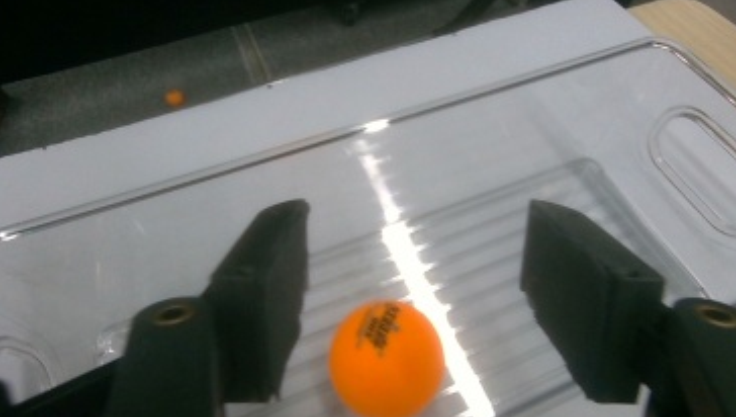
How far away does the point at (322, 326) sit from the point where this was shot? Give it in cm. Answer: It's roughly 18.2 centimetres from the lens.
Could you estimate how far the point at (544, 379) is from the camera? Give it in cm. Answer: Its depth is about 17.1 centimetres.
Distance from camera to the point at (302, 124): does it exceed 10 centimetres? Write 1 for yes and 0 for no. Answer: 1
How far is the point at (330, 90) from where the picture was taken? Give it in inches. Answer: It's 10.2 inches away.
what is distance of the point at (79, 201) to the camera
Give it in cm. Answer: 21.9 centimetres, roughly.
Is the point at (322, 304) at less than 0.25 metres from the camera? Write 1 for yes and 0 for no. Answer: 1
